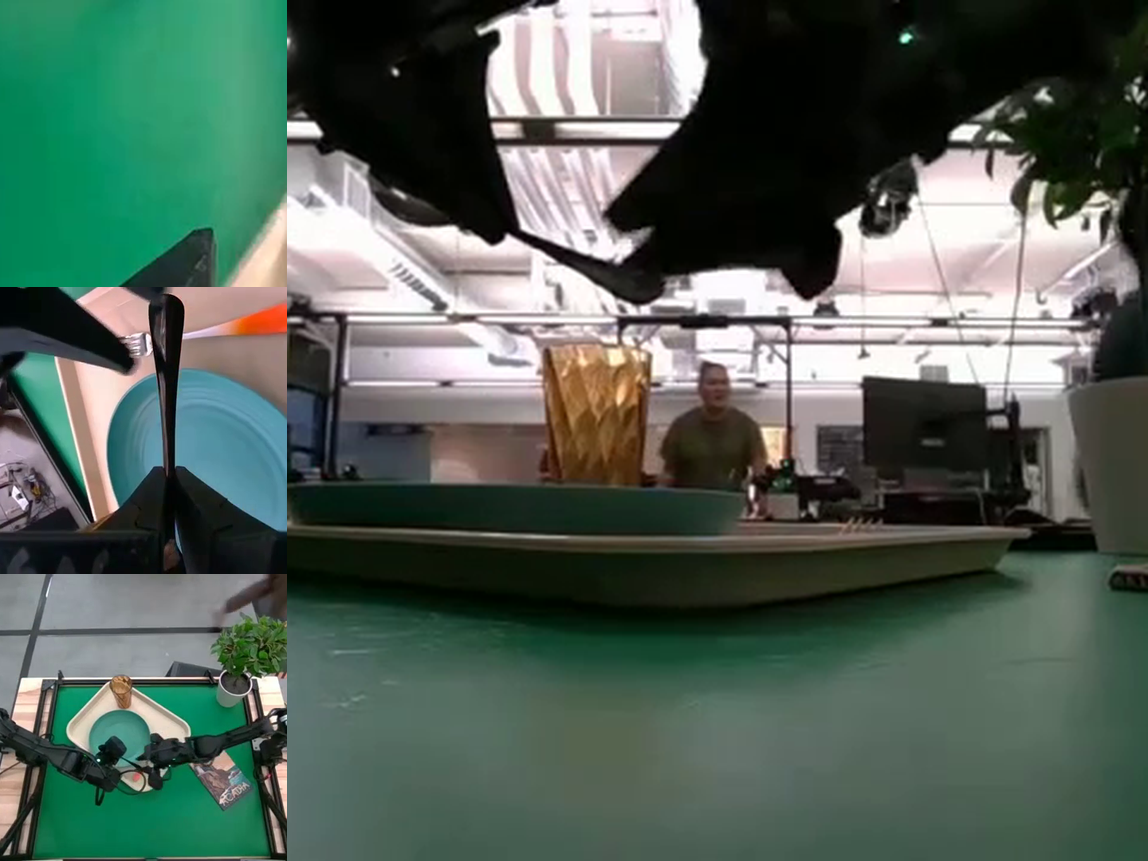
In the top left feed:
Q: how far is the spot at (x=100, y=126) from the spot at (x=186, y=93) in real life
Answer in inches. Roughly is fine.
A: roughly 2 in
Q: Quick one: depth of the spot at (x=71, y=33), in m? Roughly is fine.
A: Roughly 0.39 m.
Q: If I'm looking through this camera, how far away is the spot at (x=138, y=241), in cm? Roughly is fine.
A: The spot at (x=138, y=241) sits about 27 cm away.
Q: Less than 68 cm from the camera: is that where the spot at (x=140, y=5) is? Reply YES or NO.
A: YES
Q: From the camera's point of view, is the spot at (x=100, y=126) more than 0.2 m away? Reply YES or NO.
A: YES
